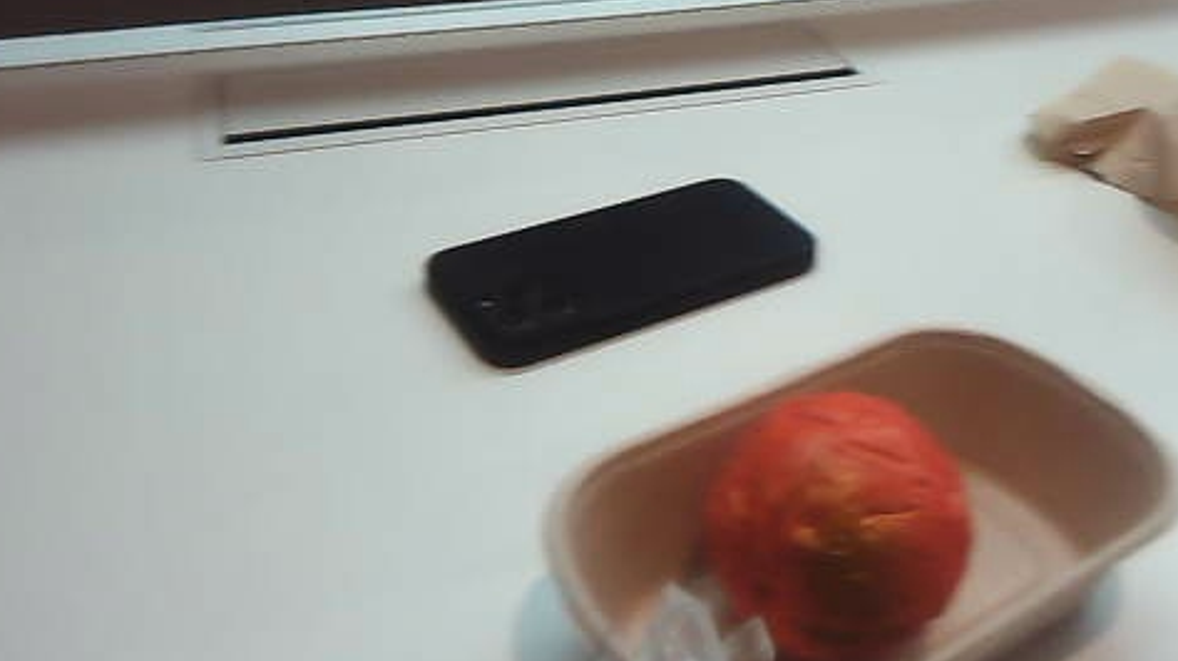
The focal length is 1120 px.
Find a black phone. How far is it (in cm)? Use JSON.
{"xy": [625, 272], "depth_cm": 48.6}
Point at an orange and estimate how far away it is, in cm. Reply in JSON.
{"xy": [838, 525], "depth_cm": 29.3}
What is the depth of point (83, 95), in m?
0.634
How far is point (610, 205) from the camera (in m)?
0.556
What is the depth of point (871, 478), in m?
0.299
